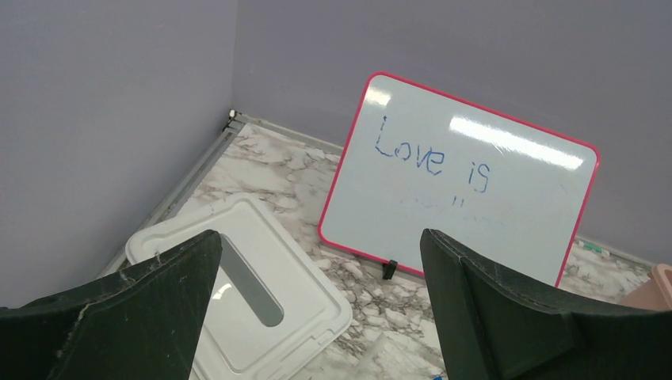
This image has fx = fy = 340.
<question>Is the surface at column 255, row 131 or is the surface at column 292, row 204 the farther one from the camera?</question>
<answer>the surface at column 255, row 131</answer>
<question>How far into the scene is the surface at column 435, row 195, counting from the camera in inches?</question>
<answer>22.4 in</answer>
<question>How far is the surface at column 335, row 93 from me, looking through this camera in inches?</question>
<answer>28.0 in</answer>
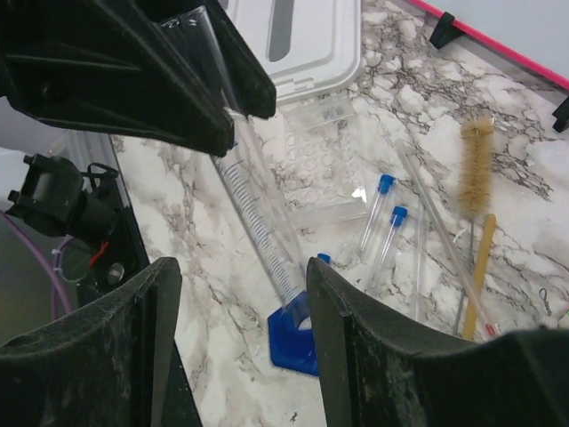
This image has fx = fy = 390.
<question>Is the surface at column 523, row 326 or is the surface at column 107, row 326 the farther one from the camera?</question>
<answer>the surface at column 523, row 326</answer>
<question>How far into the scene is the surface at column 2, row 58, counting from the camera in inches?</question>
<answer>4.7 in</answer>
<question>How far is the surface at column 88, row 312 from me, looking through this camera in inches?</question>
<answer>3.4 in</answer>
